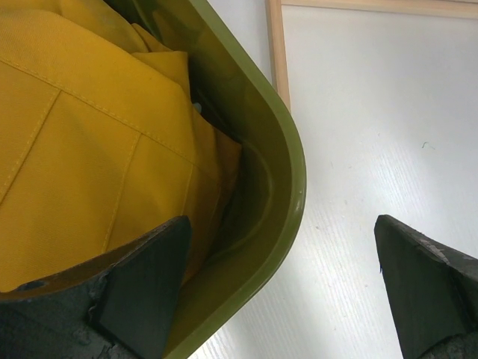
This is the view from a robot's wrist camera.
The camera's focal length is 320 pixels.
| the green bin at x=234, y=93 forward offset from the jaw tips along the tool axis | 0.09 meters |
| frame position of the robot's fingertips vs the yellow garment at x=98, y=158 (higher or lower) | lower |
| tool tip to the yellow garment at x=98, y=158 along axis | 0.03 meters |
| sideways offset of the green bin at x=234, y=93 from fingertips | left by 0.03 meters |
